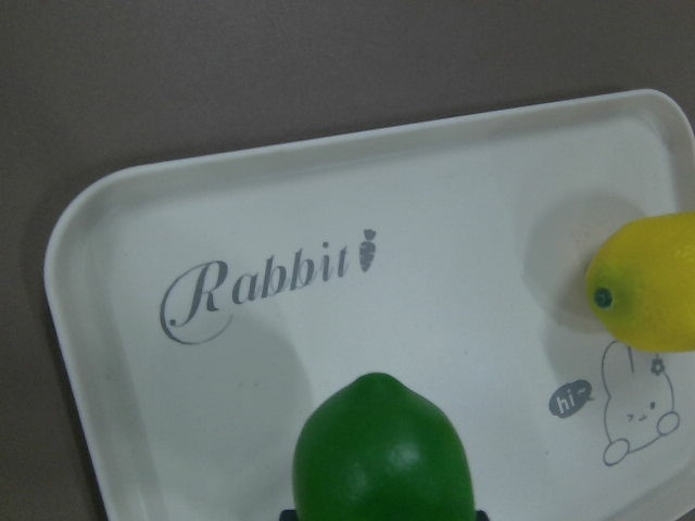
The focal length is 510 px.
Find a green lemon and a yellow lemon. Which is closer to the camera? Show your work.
Green lemon: pixel (380, 449), depth ≈ 12.8 cm
Yellow lemon: pixel (649, 286), depth ≈ 20.8 cm
Depths: 12.8 < 20.8
Closer: green lemon
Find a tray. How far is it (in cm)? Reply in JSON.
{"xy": [434, 216], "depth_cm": 21.8}
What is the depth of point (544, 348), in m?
0.242
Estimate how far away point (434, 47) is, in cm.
22.0
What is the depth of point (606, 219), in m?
0.257
